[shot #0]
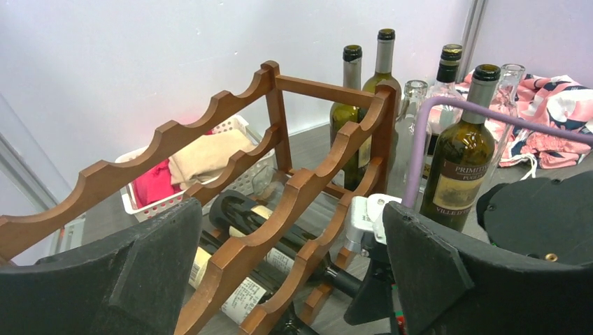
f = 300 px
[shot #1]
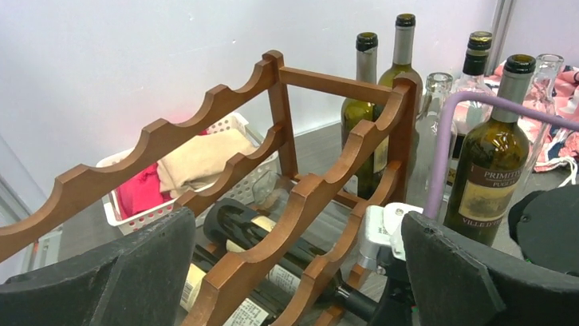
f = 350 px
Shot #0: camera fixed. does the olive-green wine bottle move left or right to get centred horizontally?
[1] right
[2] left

[2]

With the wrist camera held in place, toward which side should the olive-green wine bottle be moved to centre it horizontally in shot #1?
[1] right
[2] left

[2]

